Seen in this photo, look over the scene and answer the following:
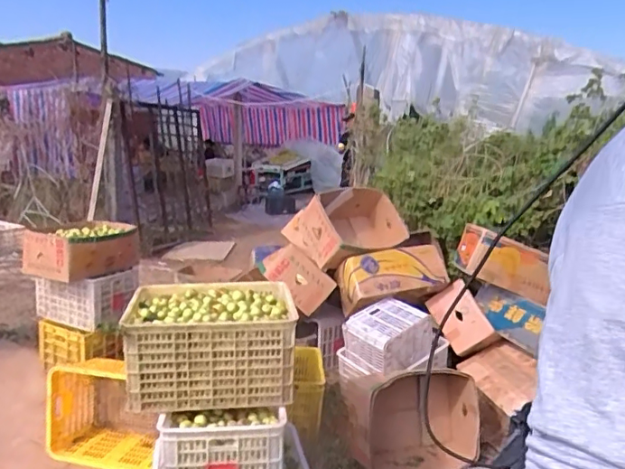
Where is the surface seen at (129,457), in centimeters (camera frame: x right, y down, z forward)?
(-78.4, 95.8, 229.7)

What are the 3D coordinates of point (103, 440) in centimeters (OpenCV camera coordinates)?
(-94.1, 92.8, 241.1)

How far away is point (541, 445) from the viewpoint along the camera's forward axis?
1.416 feet

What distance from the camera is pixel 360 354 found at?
8.950ft

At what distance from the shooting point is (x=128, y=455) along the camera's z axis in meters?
2.308

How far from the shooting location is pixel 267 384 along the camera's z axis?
5.022ft

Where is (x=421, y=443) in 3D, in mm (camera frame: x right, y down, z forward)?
(495, 949, 2429)

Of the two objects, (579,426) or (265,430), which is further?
(265,430)

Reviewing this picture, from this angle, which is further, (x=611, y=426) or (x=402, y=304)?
(x=402, y=304)

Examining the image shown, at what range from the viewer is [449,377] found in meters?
2.471

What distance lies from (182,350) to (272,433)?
34.0 cm

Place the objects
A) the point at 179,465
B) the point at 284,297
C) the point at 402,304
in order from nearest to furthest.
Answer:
the point at 179,465
the point at 284,297
the point at 402,304

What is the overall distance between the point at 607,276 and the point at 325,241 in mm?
2544

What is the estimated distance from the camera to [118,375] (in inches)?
91.92

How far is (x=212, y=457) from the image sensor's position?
4.865 ft

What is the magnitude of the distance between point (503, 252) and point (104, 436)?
208.9 centimetres

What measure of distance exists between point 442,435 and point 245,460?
1.391m

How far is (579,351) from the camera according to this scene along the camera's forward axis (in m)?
0.424

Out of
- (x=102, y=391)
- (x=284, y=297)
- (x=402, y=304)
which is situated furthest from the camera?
(x=402, y=304)

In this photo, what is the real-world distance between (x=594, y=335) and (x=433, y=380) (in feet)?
7.130

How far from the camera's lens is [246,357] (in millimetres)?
1523

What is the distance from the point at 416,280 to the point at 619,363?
253.0 cm

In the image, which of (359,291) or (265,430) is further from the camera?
(359,291)
